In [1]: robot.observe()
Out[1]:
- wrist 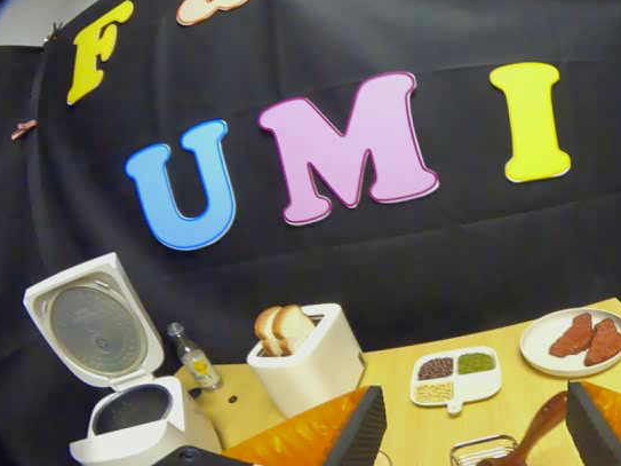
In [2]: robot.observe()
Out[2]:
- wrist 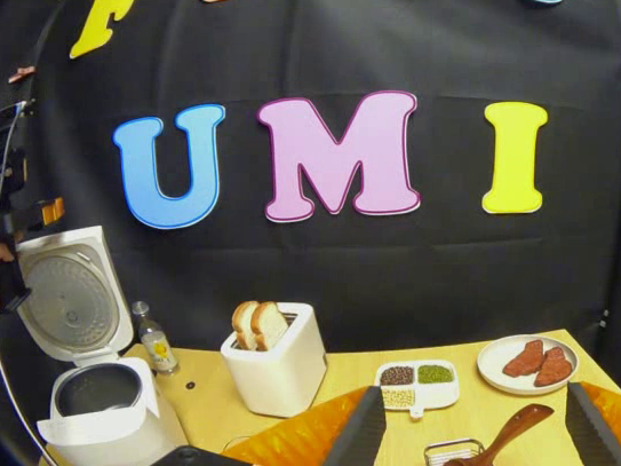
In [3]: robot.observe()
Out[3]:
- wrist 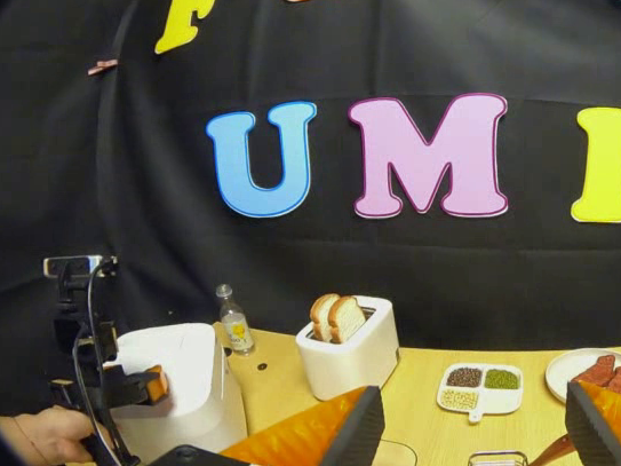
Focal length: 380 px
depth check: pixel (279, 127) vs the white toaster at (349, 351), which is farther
Pixel (279, 127)
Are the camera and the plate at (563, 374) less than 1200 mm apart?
Yes
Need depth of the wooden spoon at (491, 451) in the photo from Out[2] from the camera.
About 293 mm
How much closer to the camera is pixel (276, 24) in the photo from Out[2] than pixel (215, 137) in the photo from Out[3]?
218 mm
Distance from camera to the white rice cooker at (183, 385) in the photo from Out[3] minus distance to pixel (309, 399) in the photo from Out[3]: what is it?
About -190 mm
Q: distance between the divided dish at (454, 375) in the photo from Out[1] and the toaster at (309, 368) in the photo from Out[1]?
About 242 mm
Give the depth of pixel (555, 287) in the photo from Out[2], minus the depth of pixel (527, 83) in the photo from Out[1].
154 mm
